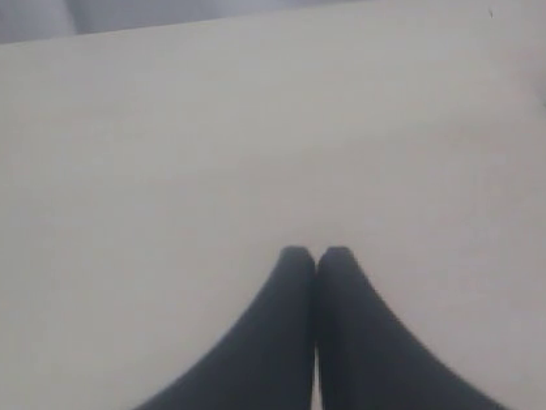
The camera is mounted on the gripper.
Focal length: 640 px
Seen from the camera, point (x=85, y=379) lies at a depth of 33.1 cm.
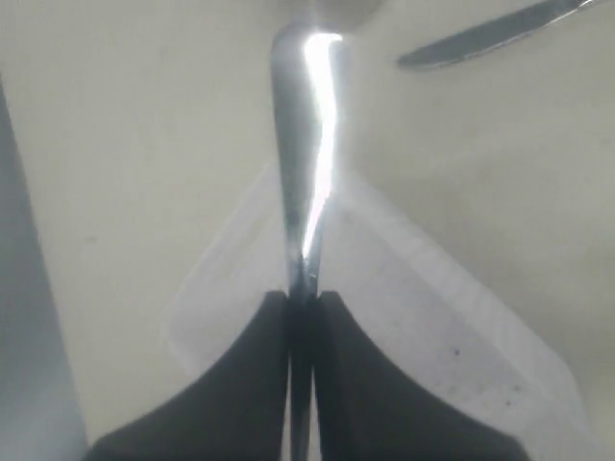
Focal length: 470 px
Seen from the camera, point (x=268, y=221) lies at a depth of 38.0 cm.
